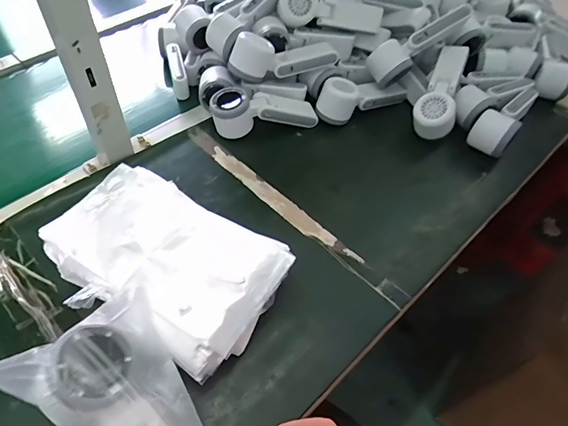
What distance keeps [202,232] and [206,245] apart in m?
0.02

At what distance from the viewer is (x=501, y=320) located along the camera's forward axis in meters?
1.05

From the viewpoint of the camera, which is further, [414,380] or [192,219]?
[414,380]

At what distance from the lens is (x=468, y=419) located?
0.96 meters

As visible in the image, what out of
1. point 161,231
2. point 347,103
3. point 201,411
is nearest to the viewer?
point 201,411

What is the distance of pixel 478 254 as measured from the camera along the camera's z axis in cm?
129.9

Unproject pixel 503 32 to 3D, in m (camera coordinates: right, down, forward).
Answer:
(0.379, -0.313, 0.752)

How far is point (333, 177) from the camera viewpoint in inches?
24.25

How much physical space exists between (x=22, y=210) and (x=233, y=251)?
28.4cm

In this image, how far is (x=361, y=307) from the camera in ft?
1.58

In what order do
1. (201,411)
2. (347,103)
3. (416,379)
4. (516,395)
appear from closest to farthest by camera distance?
(201,411) → (347,103) → (516,395) → (416,379)

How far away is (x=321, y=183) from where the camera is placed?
0.61 meters

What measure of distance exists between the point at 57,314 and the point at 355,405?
87.6 centimetres

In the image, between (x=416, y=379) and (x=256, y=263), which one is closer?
(x=256, y=263)

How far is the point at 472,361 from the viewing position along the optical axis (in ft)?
3.53

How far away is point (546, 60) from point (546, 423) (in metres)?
0.68

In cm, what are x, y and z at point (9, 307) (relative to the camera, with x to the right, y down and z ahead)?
(-30.4, 10.4, 43.1)

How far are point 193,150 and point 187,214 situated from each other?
173 mm

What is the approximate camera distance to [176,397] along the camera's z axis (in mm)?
277

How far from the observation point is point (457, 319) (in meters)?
1.09

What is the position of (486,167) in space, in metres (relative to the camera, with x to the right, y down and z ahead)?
(0.297, -0.066, 0.628)

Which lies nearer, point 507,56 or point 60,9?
point 60,9

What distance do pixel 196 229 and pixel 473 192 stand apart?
0.39 m
